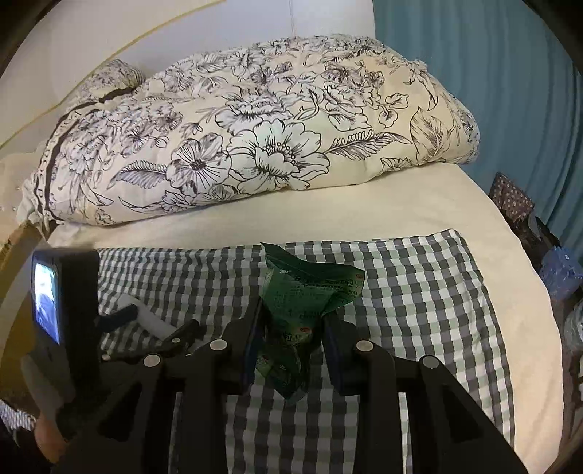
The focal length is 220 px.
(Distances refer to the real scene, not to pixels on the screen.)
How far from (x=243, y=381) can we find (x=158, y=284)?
229mm

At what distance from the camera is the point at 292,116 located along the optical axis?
27.5cm

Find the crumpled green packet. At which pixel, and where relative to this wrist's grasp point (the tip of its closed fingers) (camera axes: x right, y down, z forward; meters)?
(309, 291), offset (0.008, -0.013, -0.019)

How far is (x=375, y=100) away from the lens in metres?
0.28

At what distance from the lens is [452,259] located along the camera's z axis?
181 millimetres

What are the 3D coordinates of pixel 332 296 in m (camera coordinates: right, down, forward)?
(0.020, 0.025, 0.106)

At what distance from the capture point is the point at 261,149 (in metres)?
0.28

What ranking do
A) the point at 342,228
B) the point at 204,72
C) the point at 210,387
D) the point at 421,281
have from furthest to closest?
the point at 204,72 → the point at 342,228 → the point at 421,281 → the point at 210,387

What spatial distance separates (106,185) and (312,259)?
36.5cm

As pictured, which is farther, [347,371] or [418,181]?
[418,181]

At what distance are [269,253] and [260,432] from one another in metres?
0.14

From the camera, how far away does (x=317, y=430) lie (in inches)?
4.72

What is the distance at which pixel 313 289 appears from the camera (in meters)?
0.11

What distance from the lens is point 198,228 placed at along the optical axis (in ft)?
0.99

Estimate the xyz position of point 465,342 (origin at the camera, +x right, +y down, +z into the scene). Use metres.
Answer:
(0.145, 0.081, 0.133)

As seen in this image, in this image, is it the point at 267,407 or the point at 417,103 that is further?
the point at 417,103

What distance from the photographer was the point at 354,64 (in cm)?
29.6

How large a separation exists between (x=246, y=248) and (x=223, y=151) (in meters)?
0.14
